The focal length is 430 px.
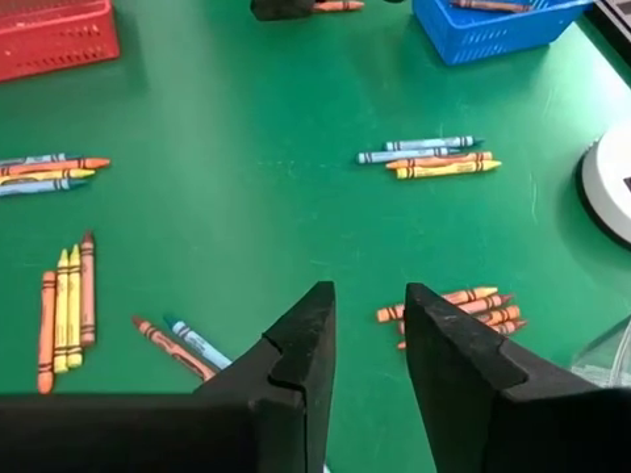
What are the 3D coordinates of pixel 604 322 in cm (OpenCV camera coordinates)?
(21.3, 6.3, 30.3)

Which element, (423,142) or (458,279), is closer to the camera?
(458,279)

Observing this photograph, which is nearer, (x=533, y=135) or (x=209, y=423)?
(x=209, y=423)

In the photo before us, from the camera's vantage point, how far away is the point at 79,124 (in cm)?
39.2

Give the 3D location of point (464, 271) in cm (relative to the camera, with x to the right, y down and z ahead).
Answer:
(11.5, 2.7, 32.3)

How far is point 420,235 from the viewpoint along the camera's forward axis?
1.104 ft

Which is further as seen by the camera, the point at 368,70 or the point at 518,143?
the point at 368,70

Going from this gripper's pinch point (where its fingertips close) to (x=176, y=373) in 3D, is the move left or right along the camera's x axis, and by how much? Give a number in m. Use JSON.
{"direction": "left", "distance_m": 0.110}

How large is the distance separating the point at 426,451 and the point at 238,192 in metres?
0.237

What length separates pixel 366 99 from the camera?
39.9 cm

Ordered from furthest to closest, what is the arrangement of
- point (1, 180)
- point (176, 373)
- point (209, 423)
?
point (1, 180), point (176, 373), point (209, 423)

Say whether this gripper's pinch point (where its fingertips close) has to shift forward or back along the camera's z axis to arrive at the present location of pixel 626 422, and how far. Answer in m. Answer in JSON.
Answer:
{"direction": "back", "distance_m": 0.071}

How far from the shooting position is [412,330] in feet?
0.313

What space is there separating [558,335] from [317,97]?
0.934 ft

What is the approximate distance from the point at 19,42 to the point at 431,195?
381mm

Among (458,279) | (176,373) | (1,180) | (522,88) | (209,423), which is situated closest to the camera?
(209,423)

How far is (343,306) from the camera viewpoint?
314mm

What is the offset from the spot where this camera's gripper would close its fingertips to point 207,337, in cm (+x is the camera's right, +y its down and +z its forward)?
(-9.2, 5.3, 19.8)

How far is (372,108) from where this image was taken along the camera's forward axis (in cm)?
39.4

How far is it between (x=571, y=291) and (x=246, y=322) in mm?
244

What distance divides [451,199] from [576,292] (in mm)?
118

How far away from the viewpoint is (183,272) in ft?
1.076

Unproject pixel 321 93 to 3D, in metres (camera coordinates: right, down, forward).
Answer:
(0.006, -0.135, 0.403)

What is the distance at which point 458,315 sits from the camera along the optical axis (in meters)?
0.084

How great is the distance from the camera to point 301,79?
410mm

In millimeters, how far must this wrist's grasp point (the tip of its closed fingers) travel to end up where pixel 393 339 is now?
205

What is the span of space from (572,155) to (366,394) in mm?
276
